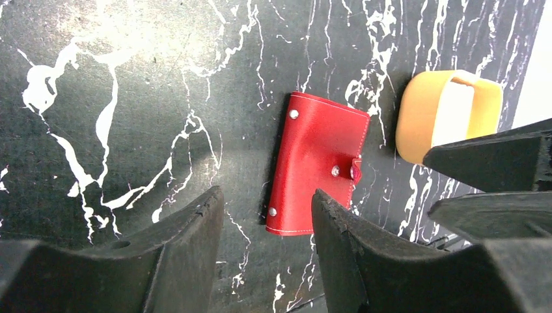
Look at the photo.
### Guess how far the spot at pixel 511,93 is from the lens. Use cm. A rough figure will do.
53

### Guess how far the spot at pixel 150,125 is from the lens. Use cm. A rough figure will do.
15

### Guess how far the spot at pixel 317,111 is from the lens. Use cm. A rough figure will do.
20

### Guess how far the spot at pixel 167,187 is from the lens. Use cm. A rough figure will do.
17

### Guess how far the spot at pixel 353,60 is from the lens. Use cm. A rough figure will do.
24

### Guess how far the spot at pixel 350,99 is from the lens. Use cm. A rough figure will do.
25

